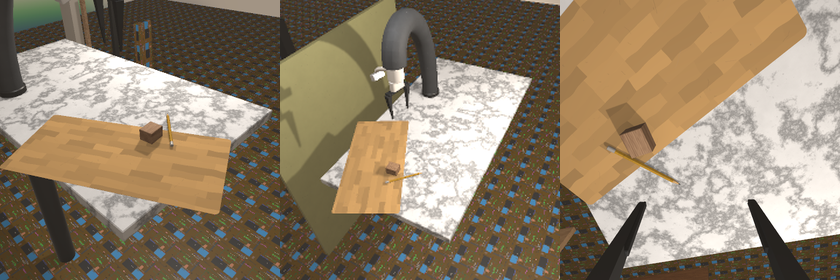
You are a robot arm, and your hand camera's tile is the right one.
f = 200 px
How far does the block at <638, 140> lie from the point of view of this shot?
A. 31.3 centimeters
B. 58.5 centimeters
A
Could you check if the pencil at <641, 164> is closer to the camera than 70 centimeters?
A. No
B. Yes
B
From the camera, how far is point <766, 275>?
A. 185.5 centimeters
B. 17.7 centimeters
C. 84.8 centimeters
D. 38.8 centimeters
A
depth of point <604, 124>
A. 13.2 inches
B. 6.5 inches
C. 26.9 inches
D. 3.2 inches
A
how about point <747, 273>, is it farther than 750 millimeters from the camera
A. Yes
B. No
A
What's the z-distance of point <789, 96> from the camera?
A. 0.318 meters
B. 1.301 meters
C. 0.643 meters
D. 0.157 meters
A
